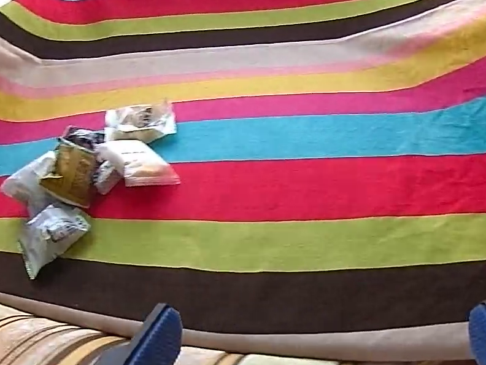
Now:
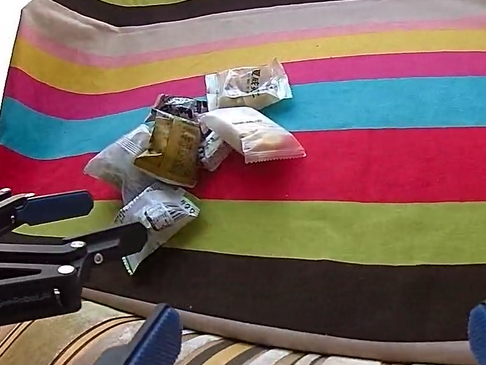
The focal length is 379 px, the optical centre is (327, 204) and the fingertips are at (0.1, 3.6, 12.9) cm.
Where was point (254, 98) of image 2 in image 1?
[144, 133]
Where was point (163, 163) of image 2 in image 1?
[63, 185]
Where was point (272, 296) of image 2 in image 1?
[142, 297]
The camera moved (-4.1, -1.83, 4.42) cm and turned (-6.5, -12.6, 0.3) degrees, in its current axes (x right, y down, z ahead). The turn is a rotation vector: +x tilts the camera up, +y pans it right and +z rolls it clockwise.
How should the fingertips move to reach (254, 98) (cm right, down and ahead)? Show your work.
In image 1: (144, 133)
Lens distortion: too large to triangulate
Depth ≈ 31.9 cm
Right of the camera ≈ -6.3 cm
Down from the camera ≈ -9.3 cm
Offset = (right, down, depth) - fingertips = (-6.3, -9.3, 31.9) - (0.1, 3.6, 12.9) = (-6.4, -12.9, 19.0) cm
Between the fingers? no
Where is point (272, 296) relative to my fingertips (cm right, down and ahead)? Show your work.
In image 1: (142, 297)
Lens distortion: too large to triangulate
Depth ≈ 21.7 cm
Right of the camera = (x - centre x) × depth / focal length = (272 - 327) × 21.7 / 379 = -3.1 cm
Down from the camera = (y - centre y) × depth / focal length = (296 - 204) × 21.7 / 379 = 5.3 cm
Offset = (right, down, depth) - fingertips = (-3.1, 5.3, 21.7) - (0.1, 3.6, 12.9) = (-3.2, 1.7, 8.8) cm
Between the fingers? no
